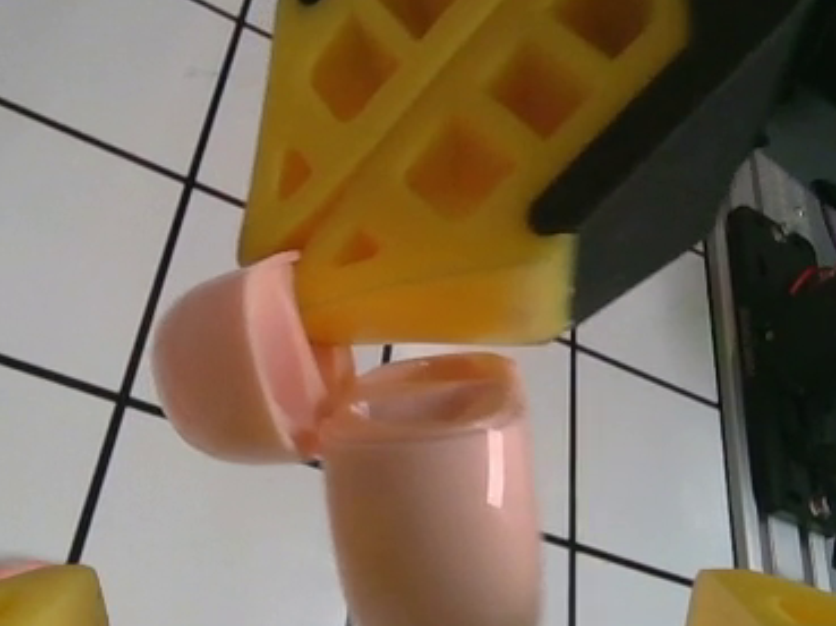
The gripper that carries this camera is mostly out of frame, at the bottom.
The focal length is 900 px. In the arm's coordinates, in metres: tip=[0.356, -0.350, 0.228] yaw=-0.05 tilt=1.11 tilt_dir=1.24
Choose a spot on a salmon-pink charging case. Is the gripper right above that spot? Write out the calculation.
Salmon-pink charging case: at (422, 443)
Going straight down, the gripper lands at: (398, 610)
Gap right in the image ≈ -0.009 m, after correcting for the viewing angle (in raw pixels, the point is right of the landing spot)
Gap up in the image ≈ 0.010 m
Image right, in the arm's axes = (cos(yaw), sin(yaw)) = (cos(-0.05), sin(-0.05)) = (0.999, -0.050)
Image up, in the arm's axes = (-sin(yaw), cos(yaw)) = (0.050, 0.999)
Move = gap right · image right + gap up · image up = -0.009 · (0.999, -0.050) + 0.010 · (0.050, 0.999) = (-0.008, 0.010) m
New position = tip + move = (0.356, -0.350) + (-0.008, 0.010) = (0.348, -0.340) m
Length of the move = √((-0.008)² + 0.010²) = 0.013 m
Lined up (within 0.02 m)? 0.013 < 0.02, so yes
